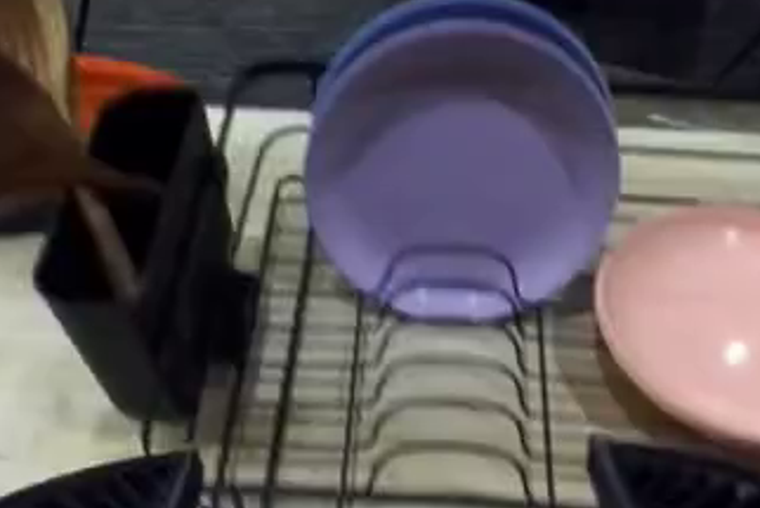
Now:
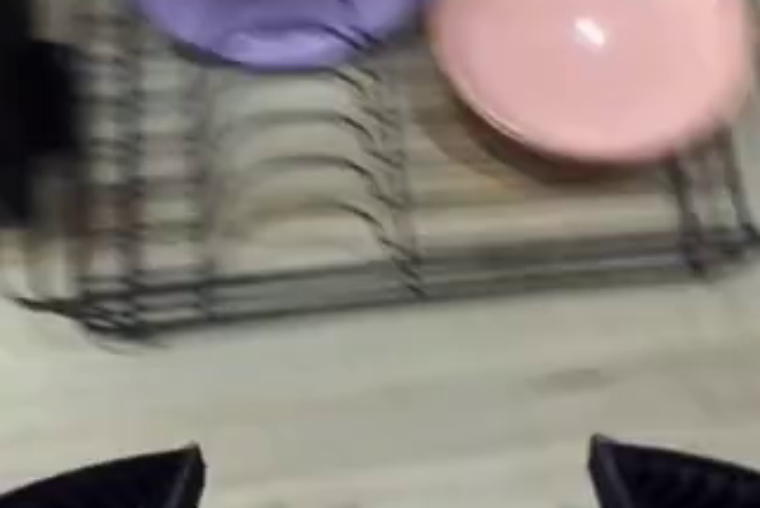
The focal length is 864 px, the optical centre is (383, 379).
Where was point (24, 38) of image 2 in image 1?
[220, 261]
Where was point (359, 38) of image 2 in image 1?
[520, 304]
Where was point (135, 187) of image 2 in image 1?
[292, 409]
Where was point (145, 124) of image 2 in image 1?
[310, 353]
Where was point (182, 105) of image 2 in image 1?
[347, 340]
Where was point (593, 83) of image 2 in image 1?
[755, 371]
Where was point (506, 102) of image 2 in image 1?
[665, 375]
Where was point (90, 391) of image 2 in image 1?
out of view
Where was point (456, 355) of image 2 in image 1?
out of view
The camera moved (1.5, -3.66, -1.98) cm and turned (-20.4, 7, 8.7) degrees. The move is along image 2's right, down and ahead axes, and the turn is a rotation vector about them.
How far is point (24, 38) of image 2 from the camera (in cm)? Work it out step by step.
In image 1: (220, 261)
Lens distortion: small
Corrected for the turn = (220, 261) rotated by (20.4, -7, -8.7) degrees = (35, -53)
Parallax in y = -53 - 38 = -91 px
Pixels from centre = -53 - 379 = -432 px
Depth = (focal length × move down - pixels from centre × move ahead) / parallax = (864 × (-3.66) - (-432) × (-1.98)) / (-91) = (-3162.24 - 855.36) / (-91) = -4017.6 / (-91) = 44.1 cm
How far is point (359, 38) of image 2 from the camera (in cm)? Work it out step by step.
In image 1: (520, 304)
Lens distortion: small
Corrected for the turn = (520, 304) rotated by (20.4, -7, -8.7) degrees = (382, -41)
Parallax in y = -41 - 38 = -79 px
Pixels from centre = -41 - 379 = -420 px
Depth = (focal length × move down - pixels from centre × move ahead) / parallax = (864 × (-3.66) - (-420) × (-1.98)) / (-79) = (-3162.24 - 831.6) / (-79) = -3993.84 / (-79) = 50.6 cm
